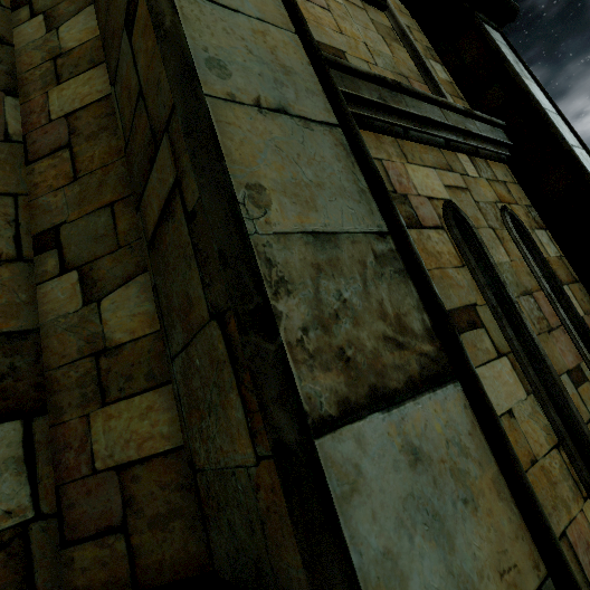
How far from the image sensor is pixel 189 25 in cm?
125

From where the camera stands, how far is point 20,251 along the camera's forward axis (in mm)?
1885

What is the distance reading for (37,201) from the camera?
1990 millimetres

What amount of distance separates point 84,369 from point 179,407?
555 mm

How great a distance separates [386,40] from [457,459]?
4368 mm

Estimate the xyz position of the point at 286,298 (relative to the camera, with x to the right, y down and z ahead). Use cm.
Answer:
(-2, 1, 98)

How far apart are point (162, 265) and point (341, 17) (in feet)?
11.4

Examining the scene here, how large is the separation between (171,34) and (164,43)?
40 mm

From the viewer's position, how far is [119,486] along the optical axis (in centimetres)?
155

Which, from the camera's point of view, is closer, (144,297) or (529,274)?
(144,297)

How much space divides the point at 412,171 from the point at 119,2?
7.35 ft

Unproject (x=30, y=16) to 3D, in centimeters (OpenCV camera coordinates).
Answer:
(-189, -199, 239)

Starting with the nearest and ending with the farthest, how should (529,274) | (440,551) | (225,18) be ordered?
1. (440,551)
2. (225,18)
3. (529,274)

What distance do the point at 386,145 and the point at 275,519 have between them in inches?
106

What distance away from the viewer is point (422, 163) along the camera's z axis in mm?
3033

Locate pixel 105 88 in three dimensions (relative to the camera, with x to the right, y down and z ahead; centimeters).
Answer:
(-116, -126, 208)

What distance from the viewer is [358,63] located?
3222mm

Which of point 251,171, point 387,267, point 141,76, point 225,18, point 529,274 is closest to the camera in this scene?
point 251,171

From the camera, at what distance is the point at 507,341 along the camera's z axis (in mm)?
2521

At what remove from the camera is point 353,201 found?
1331 mm

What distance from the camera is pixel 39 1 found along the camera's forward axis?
240 cm

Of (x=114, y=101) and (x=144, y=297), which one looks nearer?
(x=144, y=297)
